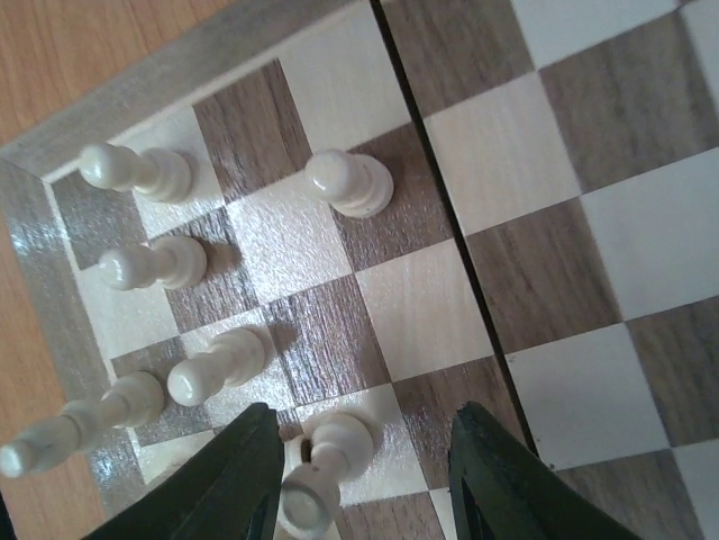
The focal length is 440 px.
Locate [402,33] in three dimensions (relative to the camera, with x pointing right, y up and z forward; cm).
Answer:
(1.1, 5.8, 10.8)

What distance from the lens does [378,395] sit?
0.387ft

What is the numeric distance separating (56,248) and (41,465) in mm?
73

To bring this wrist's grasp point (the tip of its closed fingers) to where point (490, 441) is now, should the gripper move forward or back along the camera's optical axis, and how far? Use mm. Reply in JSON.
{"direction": "back", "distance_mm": 23}

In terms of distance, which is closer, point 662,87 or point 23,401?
point 662,87

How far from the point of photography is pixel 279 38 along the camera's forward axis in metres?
0.117

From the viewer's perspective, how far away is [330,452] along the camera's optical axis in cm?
11.1

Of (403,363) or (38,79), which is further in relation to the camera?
(38,79)

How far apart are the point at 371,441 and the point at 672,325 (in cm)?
7.8

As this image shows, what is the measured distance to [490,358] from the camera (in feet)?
0.356

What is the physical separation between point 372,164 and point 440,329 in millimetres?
44

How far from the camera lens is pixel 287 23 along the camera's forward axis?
11.6 cm

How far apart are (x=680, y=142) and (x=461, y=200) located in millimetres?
48

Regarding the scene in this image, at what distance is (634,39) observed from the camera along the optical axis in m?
0.095

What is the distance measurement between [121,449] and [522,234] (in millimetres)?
143

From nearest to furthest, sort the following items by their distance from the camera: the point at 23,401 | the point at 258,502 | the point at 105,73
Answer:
the point at 258,502, the point at 105,73, the point at 23,401

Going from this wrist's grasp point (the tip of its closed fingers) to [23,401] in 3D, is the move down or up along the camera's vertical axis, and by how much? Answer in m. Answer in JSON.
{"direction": "down", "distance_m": 0.024}

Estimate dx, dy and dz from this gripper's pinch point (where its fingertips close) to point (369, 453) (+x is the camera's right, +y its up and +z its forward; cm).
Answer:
(0.1, -1.5, 2.2)

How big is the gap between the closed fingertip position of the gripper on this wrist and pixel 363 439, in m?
0.025

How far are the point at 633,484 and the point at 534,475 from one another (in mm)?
60

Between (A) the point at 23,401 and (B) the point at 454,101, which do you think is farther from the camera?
(A) the point at 23,401

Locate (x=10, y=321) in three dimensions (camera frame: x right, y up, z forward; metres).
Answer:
(-0.151, -0.022, 0.188)

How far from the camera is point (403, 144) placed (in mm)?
110

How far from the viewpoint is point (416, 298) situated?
0.369 ft

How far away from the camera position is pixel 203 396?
104 millimetres

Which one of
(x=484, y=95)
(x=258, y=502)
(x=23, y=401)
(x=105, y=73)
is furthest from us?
(x=23, y=401)

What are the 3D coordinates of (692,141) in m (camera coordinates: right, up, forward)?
(0.072, 0.027, 0.094)
